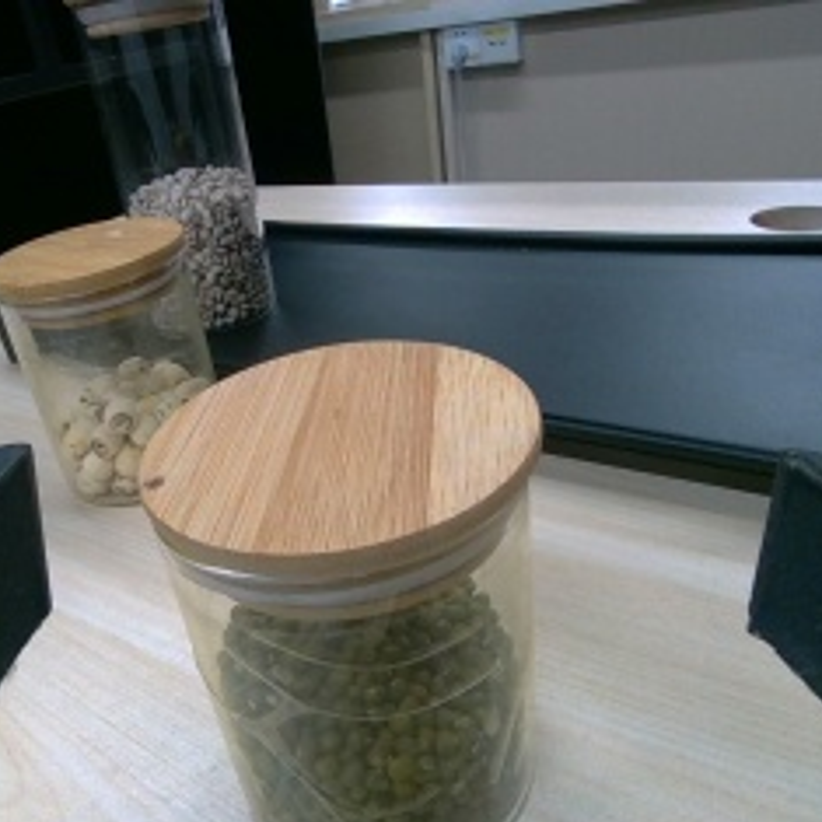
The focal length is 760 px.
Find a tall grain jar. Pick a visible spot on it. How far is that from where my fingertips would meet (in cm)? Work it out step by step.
Where the fingertips would meet: at (384, 464), depth ≈ 11.2 cm
Tall grain jar: at (187, 173), depth ≈ 36.8 cm
Forward = object depth − fingertip depth = 36.8 − 11.2 = 25.6 cm
Right of the fingertips ≈ -7.5 cm
Down from the fingertips ≈ -12.6 cm
Total distance = √(forward² + right² + down²) = √(25.6² + (-7.5)² + (-12.6)²) = 29.5 cm
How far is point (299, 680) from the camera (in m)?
0.129
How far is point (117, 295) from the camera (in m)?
0.259
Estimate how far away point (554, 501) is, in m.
0.260
